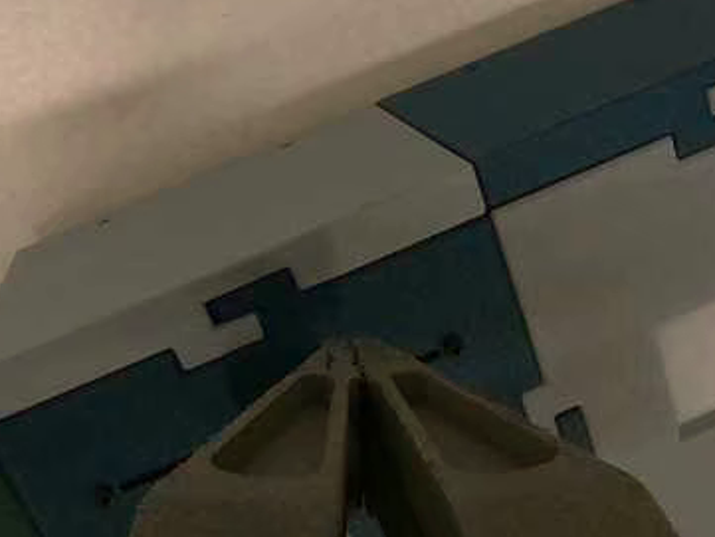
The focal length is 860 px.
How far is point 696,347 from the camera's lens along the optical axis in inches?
6.97

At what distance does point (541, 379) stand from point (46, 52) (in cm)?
14.2

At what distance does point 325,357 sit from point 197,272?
0.035 metres

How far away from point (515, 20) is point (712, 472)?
0.124 meters

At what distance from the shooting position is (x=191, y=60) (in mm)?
218

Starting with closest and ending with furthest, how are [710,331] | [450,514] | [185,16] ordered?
[450,514], [710,331], [185,16]

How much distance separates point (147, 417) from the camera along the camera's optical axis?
15.3 cm

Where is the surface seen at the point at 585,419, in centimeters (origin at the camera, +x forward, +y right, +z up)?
(17.6, 4.5, -3.0)

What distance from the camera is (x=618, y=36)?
0.192 meters

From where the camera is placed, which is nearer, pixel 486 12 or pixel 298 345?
pixel 298 345

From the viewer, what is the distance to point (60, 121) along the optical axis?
8.49 inches

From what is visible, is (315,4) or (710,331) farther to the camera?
(315,4)

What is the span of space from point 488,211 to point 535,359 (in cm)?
3.2

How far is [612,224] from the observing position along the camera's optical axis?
0.535ft

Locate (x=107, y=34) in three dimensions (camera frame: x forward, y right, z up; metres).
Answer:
(0.212, -0.064, 0.060)

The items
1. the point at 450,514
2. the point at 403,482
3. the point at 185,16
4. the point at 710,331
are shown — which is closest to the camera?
the point at 450,514

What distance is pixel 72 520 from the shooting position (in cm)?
15.7

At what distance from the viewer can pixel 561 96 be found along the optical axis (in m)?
0.169

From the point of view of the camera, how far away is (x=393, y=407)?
0.110m

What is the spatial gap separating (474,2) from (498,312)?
0.104 m

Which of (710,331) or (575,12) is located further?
(575,12)

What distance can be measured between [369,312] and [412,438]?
0.189 feet

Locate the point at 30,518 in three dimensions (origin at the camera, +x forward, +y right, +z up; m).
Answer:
(0.155, -0.060, -0.045)
